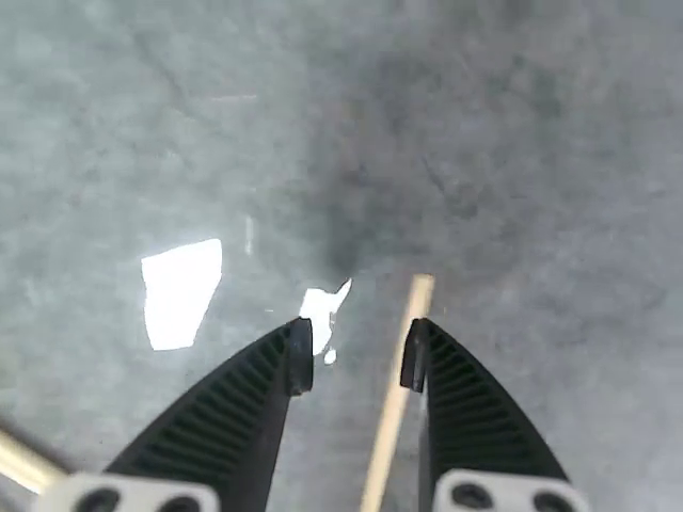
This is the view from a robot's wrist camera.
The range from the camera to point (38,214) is 14 cm.
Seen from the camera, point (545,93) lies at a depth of 12 cm.
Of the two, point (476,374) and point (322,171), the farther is point (322,171).
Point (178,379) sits 15 cm from the camera.
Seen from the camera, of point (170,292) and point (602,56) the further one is point (170,292).
